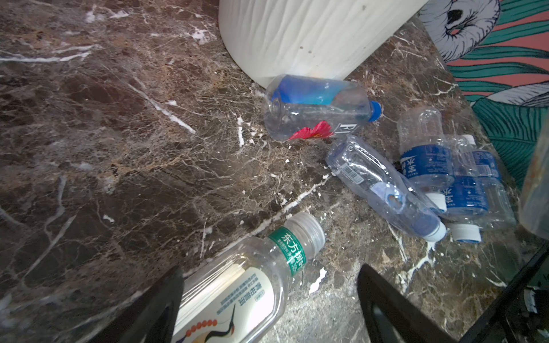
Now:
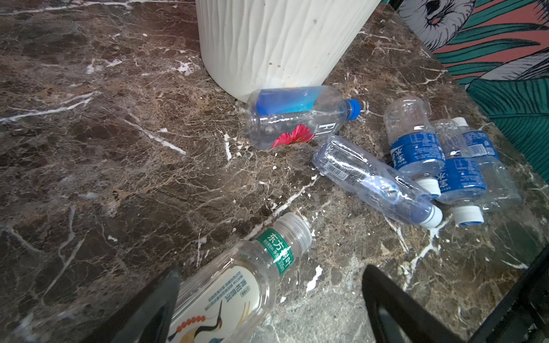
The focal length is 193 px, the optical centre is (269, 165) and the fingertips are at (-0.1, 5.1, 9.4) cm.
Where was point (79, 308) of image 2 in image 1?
[66, 293]
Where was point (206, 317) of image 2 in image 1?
[218, 321]
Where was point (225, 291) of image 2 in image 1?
[239, 293]
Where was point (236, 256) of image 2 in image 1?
[250, 255]
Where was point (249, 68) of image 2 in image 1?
[276, 48]
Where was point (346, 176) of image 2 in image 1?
[361, 180]
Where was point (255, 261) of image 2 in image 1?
[270, 262]
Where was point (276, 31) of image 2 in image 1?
[318, 11]
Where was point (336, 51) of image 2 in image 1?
[372, 46]
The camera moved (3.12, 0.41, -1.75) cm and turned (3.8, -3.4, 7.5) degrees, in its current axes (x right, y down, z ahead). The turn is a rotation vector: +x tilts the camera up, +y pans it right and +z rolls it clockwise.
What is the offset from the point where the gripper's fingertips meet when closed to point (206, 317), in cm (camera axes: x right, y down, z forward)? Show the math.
Same point in image 1: (218, 321)
Lens distortion: small
With the camera's turn undone = (218, 321) rotated by (-3.8, 3.4, -7.5) degrees = (250, 346)
Disparity in x = 250 - 206 = 44 px
Pixels from centre = 250 - 269 = -19 px
Depth = (focal length · move right - pixels from centre · move ahead) / disparity = (193 · 3.12 - (-19) · (-1.75)) / 44 = (602.16 - 33.25) / 44 = 568.91 / 44 = 12.9 cm
Right of the camera ≈ -4.2 cm
Down from the camera ≈ 9.5 cm
From the fingertips = (right, down, depth) - fingertips = (-4.2, 9.5, 12.9) - (-0.1, 5.1, 9.4) = (-4.1, 4.4, 3.5) cm
Between the fingers? no
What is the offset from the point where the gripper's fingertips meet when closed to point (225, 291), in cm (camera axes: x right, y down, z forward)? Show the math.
Same point in image 1: (239, 293)
Lens distortion: small
With the camera's turn undone = (239, 293) rotated by (-3.8, 3.4, -7.5) degrees = (268, 314)
Disparity in x = 268 - 225 = 43 px
Pixels from centre = 268 - 269 = -1 px
Depth = (focal length · move right - pixels from centre · move ahead) / disparity = (193 · 3.12 - (-1) · (-1.75)) / 43 = (602.16 - 1.75) / 43 = 600.41 / 43 = 14.0 cm
Right of the camera ≈ -3.2 cm
Down from the camera ≈ 8.5 cm
From the fingertips = (right, down, depth) - fingertips = (-3.2, 8.5, 14.0) - (-0.1, 5.1, 9.4) = (-3.1, 3.4, 4.6) cm
Between the fingers? no
